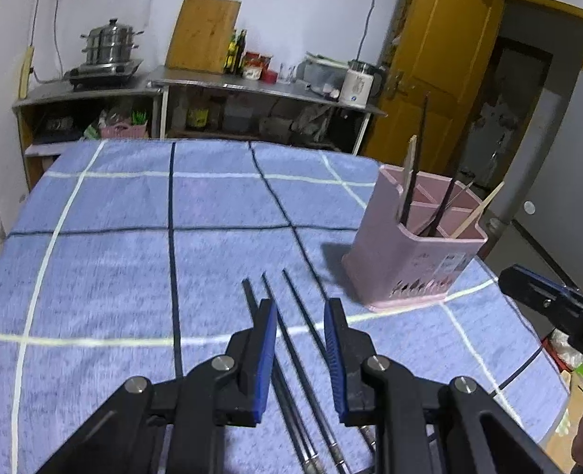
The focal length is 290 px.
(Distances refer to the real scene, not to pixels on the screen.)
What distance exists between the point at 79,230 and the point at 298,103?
1.514m

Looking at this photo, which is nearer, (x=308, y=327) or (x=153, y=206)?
(x=308, y=327)

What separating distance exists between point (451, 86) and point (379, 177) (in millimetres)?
1756

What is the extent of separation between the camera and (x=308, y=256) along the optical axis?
366 millimetres

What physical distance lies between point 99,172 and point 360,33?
1.731 metres

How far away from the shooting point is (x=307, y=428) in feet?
0.657

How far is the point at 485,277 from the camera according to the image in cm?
41.6

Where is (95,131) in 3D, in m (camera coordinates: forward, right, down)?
(1.007, -0.873, -0.463)

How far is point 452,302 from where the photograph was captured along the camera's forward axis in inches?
14.09

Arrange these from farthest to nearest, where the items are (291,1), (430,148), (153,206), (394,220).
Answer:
(430,148)
(291,1)
(153,206)
(394,220)

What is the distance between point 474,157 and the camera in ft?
10.351

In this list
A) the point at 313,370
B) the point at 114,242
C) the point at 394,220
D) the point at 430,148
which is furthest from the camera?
the point at 430,148

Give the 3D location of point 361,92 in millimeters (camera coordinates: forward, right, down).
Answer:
(1267, 338, -704)

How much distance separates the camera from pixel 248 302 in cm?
29.0

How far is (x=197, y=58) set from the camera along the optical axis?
1.246m

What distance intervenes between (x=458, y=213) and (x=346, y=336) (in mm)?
305

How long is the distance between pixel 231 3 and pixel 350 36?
75.7 cm

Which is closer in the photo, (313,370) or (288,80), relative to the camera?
(313,370)

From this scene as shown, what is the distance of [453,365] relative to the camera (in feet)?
0.893

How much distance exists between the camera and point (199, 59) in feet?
4.110

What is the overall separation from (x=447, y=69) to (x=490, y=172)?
2516 millimetres

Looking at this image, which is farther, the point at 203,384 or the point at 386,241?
the point at 386,241

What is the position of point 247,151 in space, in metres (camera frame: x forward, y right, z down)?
(0.570, -0.091, -0.174)
